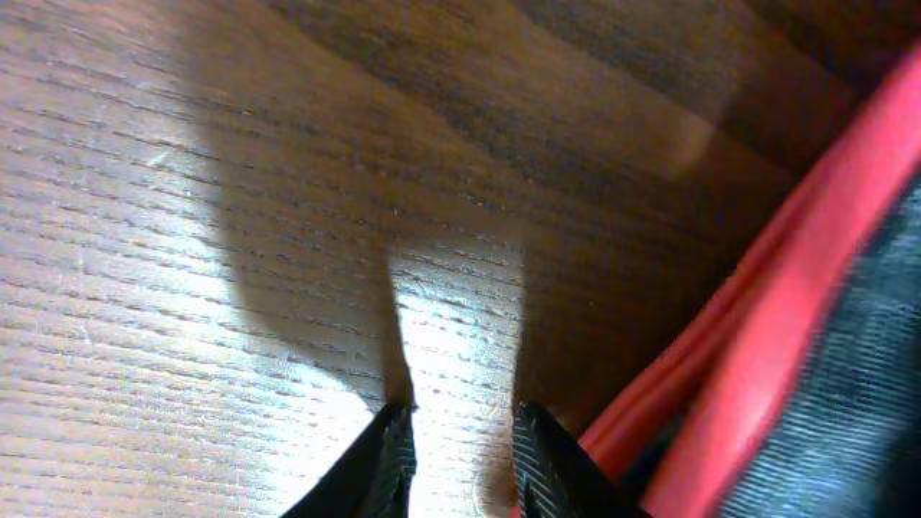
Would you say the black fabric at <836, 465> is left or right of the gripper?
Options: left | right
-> right
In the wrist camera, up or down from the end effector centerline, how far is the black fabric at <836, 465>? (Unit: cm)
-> down 1.2cm
